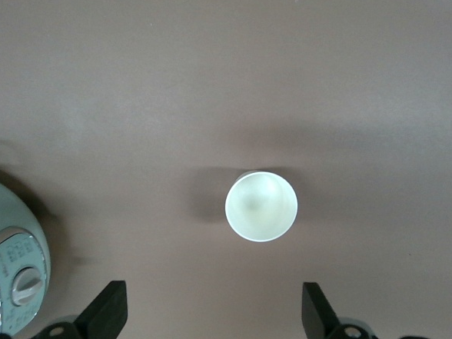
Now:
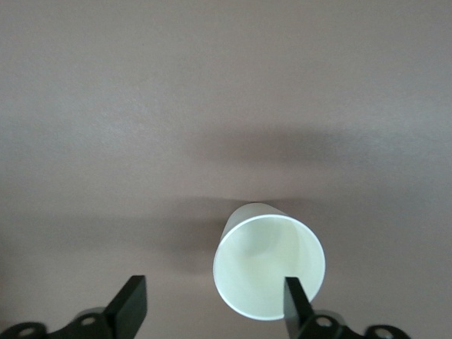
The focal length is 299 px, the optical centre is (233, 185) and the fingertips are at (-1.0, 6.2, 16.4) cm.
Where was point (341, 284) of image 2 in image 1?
[317, 228]
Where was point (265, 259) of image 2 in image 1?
[259, 206]
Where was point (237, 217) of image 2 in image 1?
[240, 176]
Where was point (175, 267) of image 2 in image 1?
[197, 218]
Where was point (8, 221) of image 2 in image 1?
[81, 185]
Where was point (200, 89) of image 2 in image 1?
[214, 90]
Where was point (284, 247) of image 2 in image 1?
[272, 197]
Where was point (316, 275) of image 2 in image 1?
[291, 214]
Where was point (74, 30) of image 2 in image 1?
[126, 50]
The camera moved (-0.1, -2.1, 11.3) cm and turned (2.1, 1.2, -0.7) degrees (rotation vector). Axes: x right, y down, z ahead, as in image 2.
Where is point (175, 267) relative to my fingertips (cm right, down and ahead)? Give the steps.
Same point in image 1: (197, 218)
Lens distortion: small
With the camera's turn undone = (197, 218) rotated by (-2.1, -1.2, 0.7) degrees = (190, 229)
Disparity in y = 229 - 267 = -38 px
Pixels from centre = 229 - 185 = 44 px
Depth = (focal length * move down - pixels from centre * move ahead) / disparity = (299 * (-2.1) - 44 * 11.3) / (-38) = (-627.9 - 497.2) / (-38) = -1125.1 / (-38) = 29.6 cm
Right of the camera = (x - centre x) * depth / focal length = (175 - 233) * 29.6 / 299 = -5.7 cm
Down from the camera = (y - centre y) * depth / focal length = (267 - 185) * 29.6 / 299 = 8.1 cm
Offset = (right, down, depth) - fingertips = (-5.7, 8.1, 29.6) - (-1.0, 6.2, 16.4) = (-4.7, 1.9, 13.2) cm
Would closing now pinch that exact spot? no
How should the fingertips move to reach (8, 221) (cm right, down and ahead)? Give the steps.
Same point in image 1: (81, 185)
Lens distortion: small
With the camera's turn undone = (81, 185) rotated by (-2.1, -1.2, 0.7) degrees = (73, 194)
Disparity in x = 73 - 8 = 65 px
Pixels from centre = 73 - 233 = -160 px
Depth = (focal length * move right - pixels from centre * move ahead) / disparity = (299 * (-0.1) - (-160) * 11.3) / 65 = (-29.9 - (-1808)) / 65 = 1778.1 / 65 = 27.4 cm
Right of the camera ~ -20.9 cm
Down from the camera ~ 3.4 cm
Offset = (right, down, depth) - fingertips = (-20.9, 3.4, 27.4) - (-1.0, 6.2, 16.4) = (-19.9, -2.8, 11.0) cm
Would closing now pinch that exact spot? no
